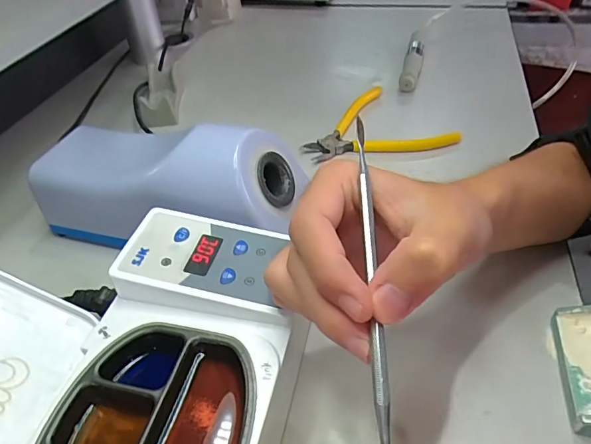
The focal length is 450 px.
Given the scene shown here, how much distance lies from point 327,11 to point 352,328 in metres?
0.78

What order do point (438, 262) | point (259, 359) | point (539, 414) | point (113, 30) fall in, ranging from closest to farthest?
point (438, 262) → point (259, 359) → point (539, 414) → point (113, 30)

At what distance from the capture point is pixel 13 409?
235 millimetres

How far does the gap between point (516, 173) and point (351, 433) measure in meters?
0.18

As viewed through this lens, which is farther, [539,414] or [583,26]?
[583,26]

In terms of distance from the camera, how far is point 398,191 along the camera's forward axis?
0.21 metres

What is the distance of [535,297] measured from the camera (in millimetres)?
308

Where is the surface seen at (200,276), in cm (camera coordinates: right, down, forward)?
(-5.3, 3.1, 25.7)

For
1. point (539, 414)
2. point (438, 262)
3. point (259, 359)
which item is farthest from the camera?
point (539, 414)

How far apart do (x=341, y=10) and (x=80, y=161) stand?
644 mm

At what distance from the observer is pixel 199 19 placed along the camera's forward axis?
2.671ft

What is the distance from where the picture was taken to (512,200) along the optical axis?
0.834 feet

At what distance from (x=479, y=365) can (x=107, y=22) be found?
620 millimetres

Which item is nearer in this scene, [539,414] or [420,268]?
[420,268]

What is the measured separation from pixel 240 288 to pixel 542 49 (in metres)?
2.75

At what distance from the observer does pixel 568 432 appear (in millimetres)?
246

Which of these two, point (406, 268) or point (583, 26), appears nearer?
point (406, 268)

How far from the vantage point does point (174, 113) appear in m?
0.51

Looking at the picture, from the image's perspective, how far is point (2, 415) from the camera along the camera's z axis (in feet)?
0.76

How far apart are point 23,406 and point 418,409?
21.3 centimetres

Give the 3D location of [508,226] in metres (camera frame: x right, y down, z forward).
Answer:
(0.122, 0.003, 0.260)

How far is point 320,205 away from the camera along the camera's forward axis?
0.19m

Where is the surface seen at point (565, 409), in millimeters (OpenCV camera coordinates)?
(151, 105, 255)
